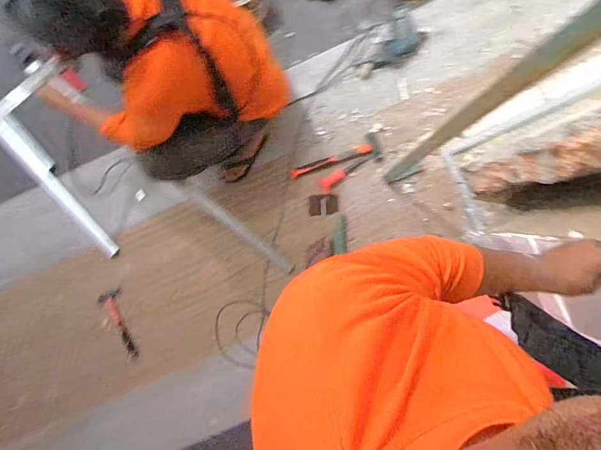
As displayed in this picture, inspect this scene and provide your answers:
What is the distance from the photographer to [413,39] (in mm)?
1374

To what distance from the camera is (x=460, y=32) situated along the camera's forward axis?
137.4cm

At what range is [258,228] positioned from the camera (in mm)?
1484

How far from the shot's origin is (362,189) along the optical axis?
1.451 m

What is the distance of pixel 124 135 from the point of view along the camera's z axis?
3.368 feet

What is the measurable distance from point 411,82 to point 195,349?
4.554 ft

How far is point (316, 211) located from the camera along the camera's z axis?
4.836 ft

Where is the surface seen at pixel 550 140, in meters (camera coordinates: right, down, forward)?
(0.665, -0.226, 0.980)

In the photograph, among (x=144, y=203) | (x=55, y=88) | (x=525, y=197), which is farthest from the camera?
(x=144, y=203)

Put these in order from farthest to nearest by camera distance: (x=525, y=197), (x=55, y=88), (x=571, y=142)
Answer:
(x=525, y=197)
(x=55, y=88)
(x=571, y=142)

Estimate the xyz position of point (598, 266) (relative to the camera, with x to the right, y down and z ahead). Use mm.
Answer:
(431, 61, 532)

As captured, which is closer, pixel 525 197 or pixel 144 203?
pixel 525 197

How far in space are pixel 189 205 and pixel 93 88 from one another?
0.533m

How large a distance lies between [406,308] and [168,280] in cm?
137.6

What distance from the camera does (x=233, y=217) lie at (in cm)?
144.9

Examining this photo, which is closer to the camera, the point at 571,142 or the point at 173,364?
the point at 571,142

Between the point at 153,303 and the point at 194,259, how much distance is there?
0.234 m

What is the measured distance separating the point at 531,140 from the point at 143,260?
1.407 m

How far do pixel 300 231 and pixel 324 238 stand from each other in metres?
0.103

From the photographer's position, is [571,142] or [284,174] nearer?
[571,142]

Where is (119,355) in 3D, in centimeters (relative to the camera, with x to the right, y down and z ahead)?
(-77.2, 55.7, 156.7)

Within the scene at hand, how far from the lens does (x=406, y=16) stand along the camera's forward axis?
1.341 m

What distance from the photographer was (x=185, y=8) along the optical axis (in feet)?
2.892
